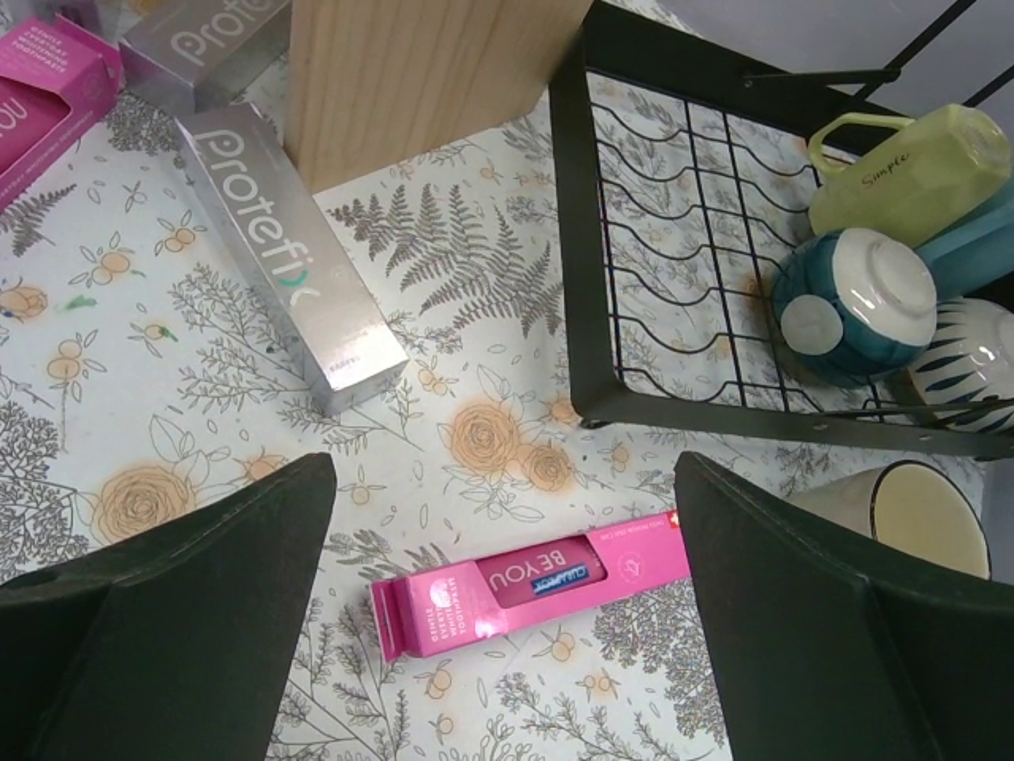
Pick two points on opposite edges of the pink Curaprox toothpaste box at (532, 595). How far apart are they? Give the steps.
Real span: about 3.8 cm
Edges: (521, 548), (539, 624)
Span in the image = sqrt((539 - 521)^2 + (624 - 548)^2) = 78 px
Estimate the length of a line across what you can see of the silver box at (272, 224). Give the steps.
Real span: about 17.1 cm
Edges: (208, 113), (371, 396)
Span in the image = sqrt((371 - 208)^2 + (396 - 113)^2) = 327 px
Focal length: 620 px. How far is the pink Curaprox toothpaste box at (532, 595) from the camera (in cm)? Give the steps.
Distance from the camera = focal length * real span / span in the image = 620 * 3.8 / 78 = 30.2 cm
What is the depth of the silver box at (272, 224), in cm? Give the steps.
Distance from the camera = focal length * real span / span in the image = 620 * 17.1 / 327 = 32.4 cm
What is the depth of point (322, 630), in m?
0.291
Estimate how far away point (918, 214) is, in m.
0.437
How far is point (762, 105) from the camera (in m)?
0.500
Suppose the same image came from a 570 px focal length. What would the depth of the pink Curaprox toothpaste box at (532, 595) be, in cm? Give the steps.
Distance from the camera = focal length * real span / span in the image = 570 * 3.8 / 78 = 27.8 cm
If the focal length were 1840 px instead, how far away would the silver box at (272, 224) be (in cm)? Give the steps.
Distance from the camera = focal length * real span / span in the image = 1840 * 17.1 / 327 = 96.2 cm
